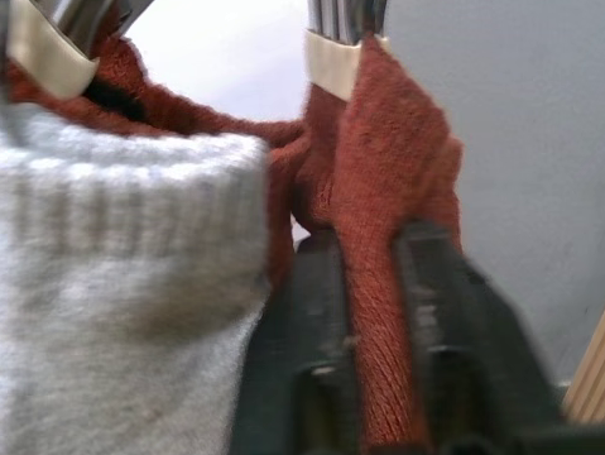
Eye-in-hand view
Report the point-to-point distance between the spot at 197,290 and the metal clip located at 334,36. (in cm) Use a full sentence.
The direct distance between the spot at 197,290 and the metal clip located at 334,36 works out to 5.9 cm.
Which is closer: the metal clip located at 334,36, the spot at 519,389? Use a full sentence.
Comparing the metal clip located at 334,36 with the spot at 519,389, the nearer to the camera is the spot at 519,389.
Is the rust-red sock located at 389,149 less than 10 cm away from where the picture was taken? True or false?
True.
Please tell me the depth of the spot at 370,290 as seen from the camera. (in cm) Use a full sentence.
The spot at 370,290 lies at roughly 8.0 cm from the camera.
